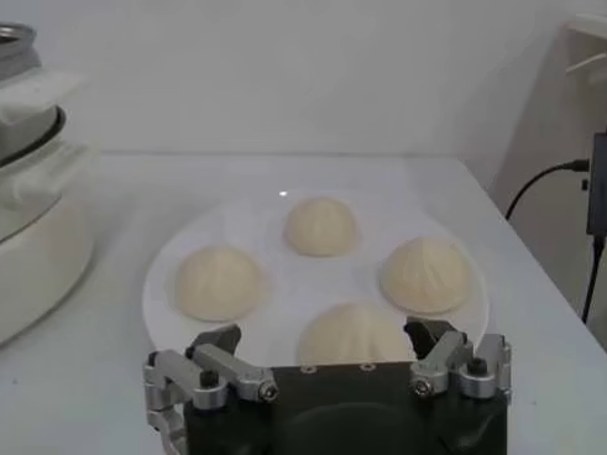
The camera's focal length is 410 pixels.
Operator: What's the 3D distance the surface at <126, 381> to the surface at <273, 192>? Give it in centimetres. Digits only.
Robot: 32.6
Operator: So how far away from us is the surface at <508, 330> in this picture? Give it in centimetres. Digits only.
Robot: 35.8
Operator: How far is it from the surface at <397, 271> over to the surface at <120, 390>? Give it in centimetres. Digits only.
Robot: 25.1
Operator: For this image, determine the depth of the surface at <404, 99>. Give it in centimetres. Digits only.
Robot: 63.4
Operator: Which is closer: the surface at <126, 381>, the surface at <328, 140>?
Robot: surface at <126, 381>
